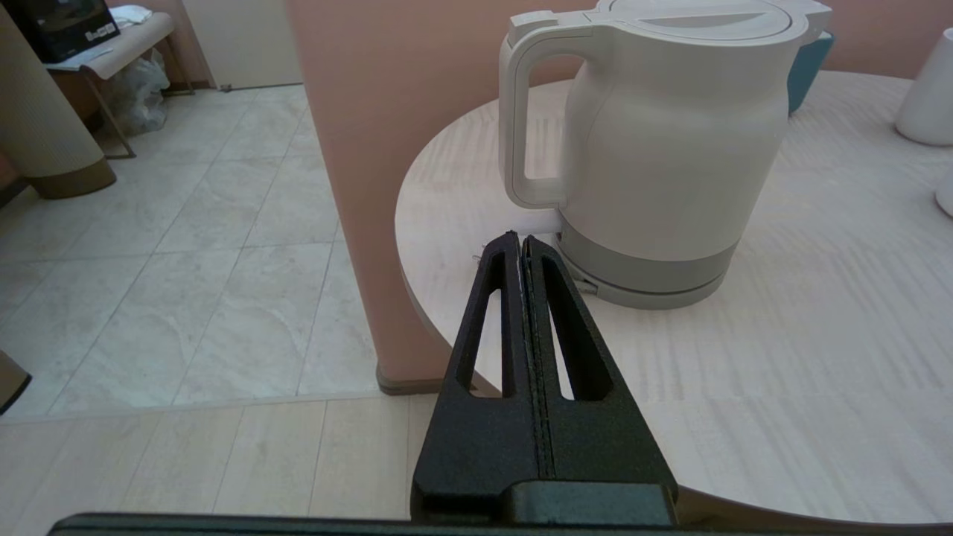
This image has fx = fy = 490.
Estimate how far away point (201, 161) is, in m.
2.09
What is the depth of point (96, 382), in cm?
129.0
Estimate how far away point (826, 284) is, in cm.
38.1
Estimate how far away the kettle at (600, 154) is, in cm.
30.6
